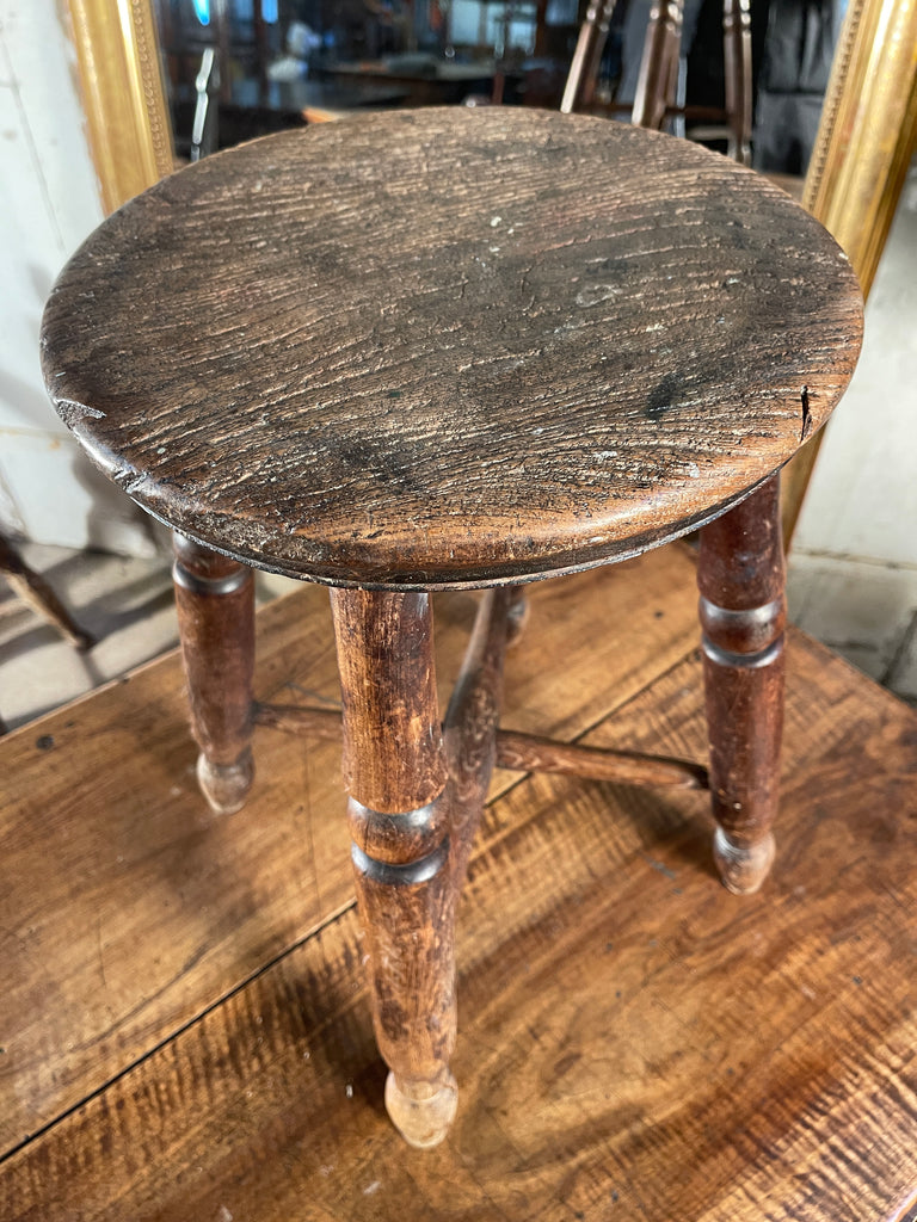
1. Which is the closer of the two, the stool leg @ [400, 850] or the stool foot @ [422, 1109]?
the stool leg
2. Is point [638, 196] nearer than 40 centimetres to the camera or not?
Nope.
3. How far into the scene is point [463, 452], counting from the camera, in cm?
That's 51.8 centimetres.
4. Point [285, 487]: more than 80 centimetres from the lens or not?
Nope.
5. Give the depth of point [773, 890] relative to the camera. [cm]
It's 89.4 centimetres away.
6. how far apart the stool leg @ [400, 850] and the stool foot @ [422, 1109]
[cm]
About 19.5 centimetres.
